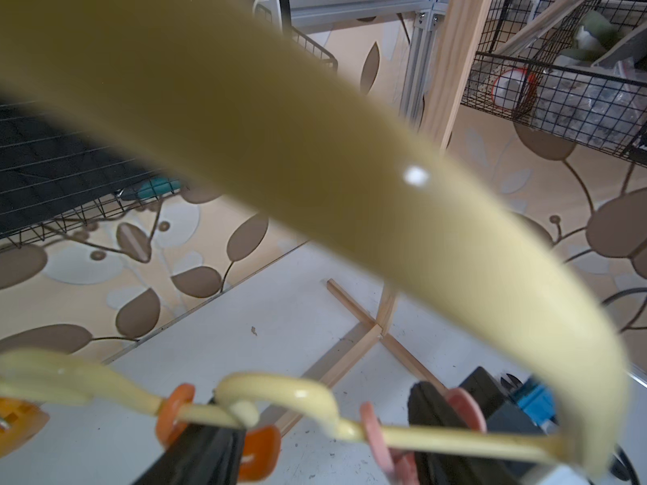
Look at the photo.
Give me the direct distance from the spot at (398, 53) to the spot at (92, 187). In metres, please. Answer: I get 0.572 metres.
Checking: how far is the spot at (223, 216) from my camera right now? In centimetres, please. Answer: 48.2 centimetres.
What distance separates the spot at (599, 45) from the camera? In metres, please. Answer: I'd estimate 0.321 metres.
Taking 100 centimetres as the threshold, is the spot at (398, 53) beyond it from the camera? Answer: no
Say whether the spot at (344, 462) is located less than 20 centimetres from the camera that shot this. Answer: no
